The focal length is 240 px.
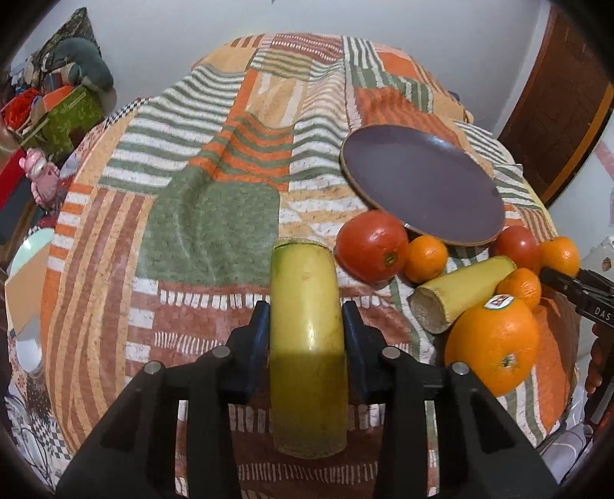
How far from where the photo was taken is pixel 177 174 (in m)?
0.17

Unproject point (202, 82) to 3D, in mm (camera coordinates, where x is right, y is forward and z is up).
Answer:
(-167, 278, 260)

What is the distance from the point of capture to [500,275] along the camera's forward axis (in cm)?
13.5

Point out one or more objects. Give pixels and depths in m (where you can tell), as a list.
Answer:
- purple plate (422, 188): 0.215 m
- wooden door (568, 104)
- red tomato (370, 249): 0.131 m
- blanket (207, 230): 0.159 m

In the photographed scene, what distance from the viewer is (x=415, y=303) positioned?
143 millimetres

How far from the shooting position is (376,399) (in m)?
0.06

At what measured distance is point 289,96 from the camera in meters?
0.31

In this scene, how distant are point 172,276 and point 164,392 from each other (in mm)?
101

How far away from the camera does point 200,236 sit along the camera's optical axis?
15.6 centimetres

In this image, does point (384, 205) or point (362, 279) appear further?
point (384, 205)

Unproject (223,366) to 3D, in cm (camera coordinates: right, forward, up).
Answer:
(-2.8, 6.8, -4.0)

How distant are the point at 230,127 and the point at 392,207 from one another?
0.18 metres

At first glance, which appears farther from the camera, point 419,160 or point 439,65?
point 439,65

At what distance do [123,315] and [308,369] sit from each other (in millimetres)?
129

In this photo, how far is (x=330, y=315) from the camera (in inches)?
3.97

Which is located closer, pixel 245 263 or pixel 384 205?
pixel 245 263

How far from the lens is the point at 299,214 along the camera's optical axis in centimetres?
18.1

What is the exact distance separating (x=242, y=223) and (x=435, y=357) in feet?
0.52
